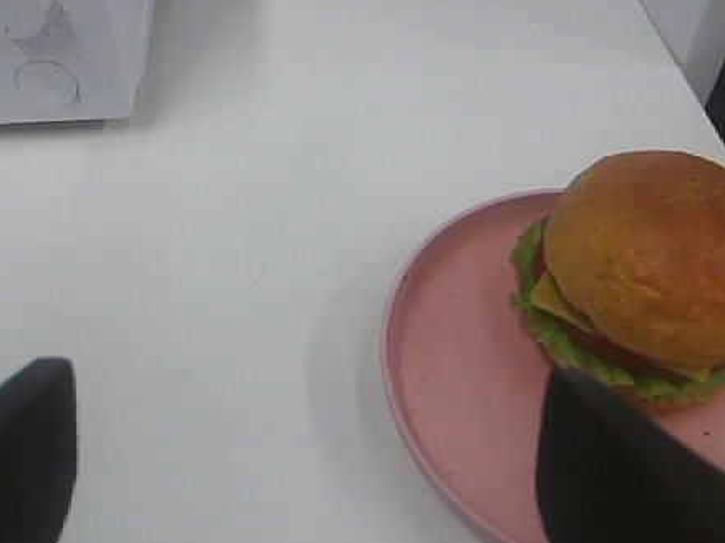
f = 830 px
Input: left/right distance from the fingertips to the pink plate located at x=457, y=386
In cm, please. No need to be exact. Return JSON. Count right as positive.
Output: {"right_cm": 7}
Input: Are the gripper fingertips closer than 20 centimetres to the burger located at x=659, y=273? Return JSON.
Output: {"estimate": false}
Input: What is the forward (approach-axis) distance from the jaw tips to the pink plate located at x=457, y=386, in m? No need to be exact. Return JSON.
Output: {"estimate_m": 0.24}
